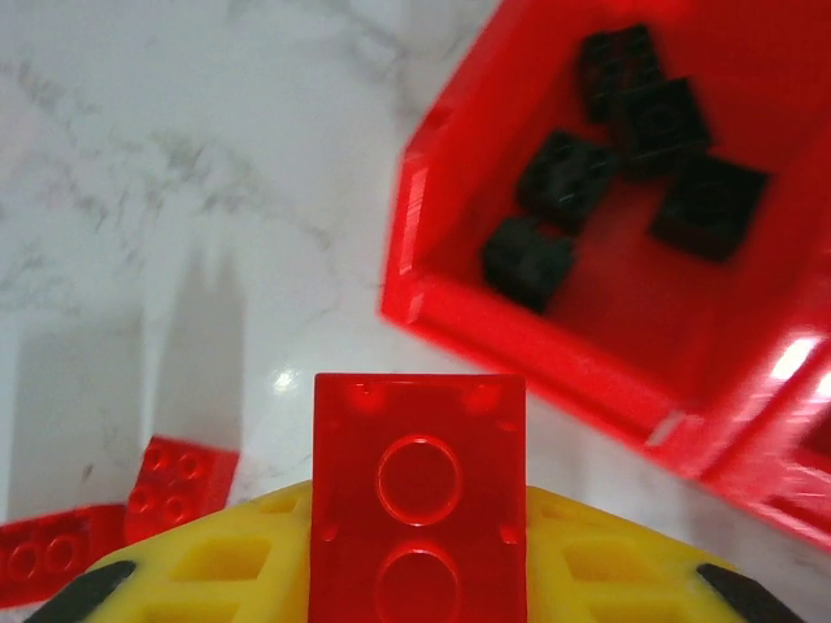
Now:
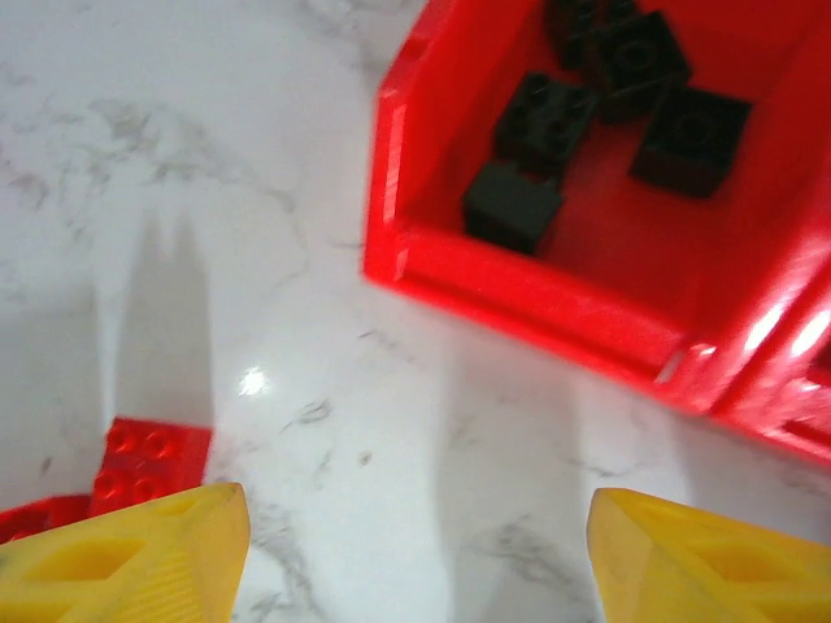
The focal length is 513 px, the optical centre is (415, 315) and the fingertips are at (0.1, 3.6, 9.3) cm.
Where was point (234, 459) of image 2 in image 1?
[258, 482]
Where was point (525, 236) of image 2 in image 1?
[537, 292]
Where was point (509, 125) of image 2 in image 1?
[532, 179]
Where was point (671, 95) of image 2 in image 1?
[692, 160]
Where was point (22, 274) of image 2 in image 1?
[78, 291]
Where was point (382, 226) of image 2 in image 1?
[398, 275]
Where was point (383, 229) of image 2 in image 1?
[399, 278]
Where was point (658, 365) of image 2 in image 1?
[650, 428]
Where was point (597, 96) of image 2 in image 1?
[620, 157]
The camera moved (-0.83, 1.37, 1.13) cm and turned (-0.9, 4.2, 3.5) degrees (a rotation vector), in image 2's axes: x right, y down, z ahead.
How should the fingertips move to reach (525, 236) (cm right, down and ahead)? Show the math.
Match in image 1: (537, 292)
Lens distortion: small
With the camera's turn undone = (537, 292) rotated by (0.9, -4.2, -3.5) degrees = (496, 278)
Parallax in y = 278 - 236 = 42 px
Pixels from centre = 278 - 315 = -37 px
Depth = (focal length · move down - pixels from centre · move ahead) / parallax = (513 · 1.37 - (-37) · 1.13) / 42 = (702.81 - (-41.81)) / 42 = 744.62 / 42 = 17.7 cm
Right of the camera = (x - centre x) · depth / focal length = (525 - 415) · 17.7 / 513 = 3.8 cm
Down from the camera = (y - centre y) · depth / focal length = (236 - 315) · 17.7 / 513 = -2.7 cm
Offset = (right, down, depth) - fingertips = (3.8, -2.7, 17.7) - (0.1, 3.6, 9.3) = (3.7, -6.3, 8.4) cm
Between the fingers? no
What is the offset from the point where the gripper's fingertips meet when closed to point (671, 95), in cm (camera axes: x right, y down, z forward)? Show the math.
Match in image 1: (692, 160)
Lens distortion: small
With the camera's turn undone = (692, 160) rotated by (0.9, -4.2, -3.5) degrees = (637, 142)
Parallax in y = 142 - 95 = 47 px
Pixels from centre = 142 - 315 = -173 px
Depth = (focal length · move down - pixels from centre · move ahead) / parallax = (513 · 1.37 - (-173) · 1.13) / 47 = (702.81 - (-195.49)) / 47 = 898.3 / 47 = 19.1 cm
Right of the camera ≈ 9.7 cm
Down from the camera ≈ -8.3 cm
Offset = (right, down, depth) - fingertips = (9.7, -8.3, 19.1) - (0.1, 3.6, 9.3) = (9.6, -11.9, 9.8) cm
Between the fingers? no
